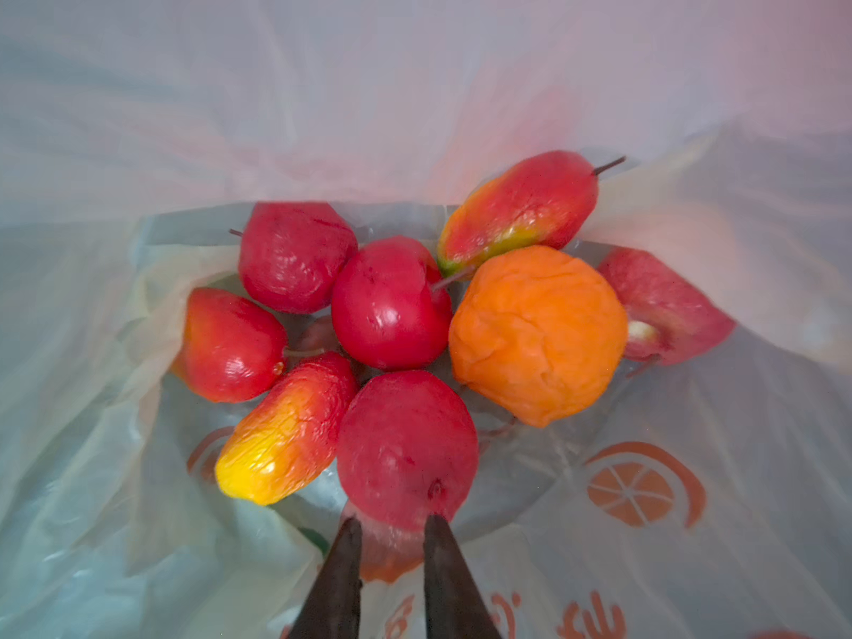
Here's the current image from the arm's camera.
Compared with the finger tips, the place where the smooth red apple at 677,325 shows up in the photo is higher.
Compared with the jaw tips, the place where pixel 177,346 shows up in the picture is higher.
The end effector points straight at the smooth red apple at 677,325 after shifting 12.1 cm right and 2.1 cm up.
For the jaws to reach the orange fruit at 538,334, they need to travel 5.3 cm right, 2.8 cm up and 5.4 cm forward.
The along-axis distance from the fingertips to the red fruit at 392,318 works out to 7.9 cm.
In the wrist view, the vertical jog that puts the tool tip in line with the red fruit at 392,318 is 2.2 cm up.
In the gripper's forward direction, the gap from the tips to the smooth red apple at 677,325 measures 7.5 cm.
